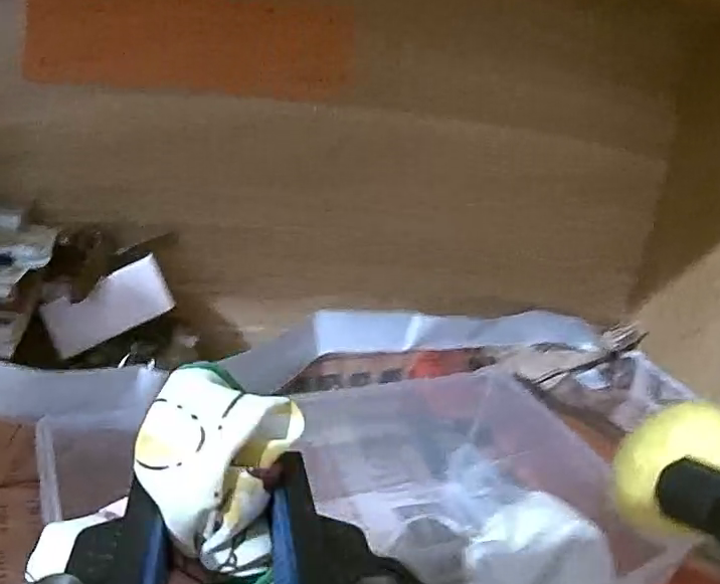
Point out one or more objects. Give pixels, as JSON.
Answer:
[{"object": "clear plastic bin", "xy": [558, 443]}]

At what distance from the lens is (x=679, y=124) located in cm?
49.4

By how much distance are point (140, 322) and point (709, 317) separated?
44.8cm

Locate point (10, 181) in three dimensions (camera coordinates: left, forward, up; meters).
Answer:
(0.217, 0.340, 0.073)

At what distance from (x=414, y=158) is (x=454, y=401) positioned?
17.5cm

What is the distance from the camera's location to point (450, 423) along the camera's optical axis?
0.367 metres

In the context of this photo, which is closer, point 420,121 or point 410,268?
point 420,121

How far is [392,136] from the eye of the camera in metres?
0.419

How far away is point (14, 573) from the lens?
226mm

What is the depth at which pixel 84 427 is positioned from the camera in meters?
0.243

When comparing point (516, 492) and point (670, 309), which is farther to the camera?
point (670, 309)

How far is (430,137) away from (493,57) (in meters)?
0.076

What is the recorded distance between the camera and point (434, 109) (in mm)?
420

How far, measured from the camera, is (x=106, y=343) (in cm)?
33.5

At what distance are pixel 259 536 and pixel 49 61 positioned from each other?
0.331 meters

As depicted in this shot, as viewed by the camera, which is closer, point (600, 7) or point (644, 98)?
point (600, 7)

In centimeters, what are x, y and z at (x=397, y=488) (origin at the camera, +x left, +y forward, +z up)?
(-2.6, 35.8, -11.6)

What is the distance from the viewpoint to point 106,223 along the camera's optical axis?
0.376 m
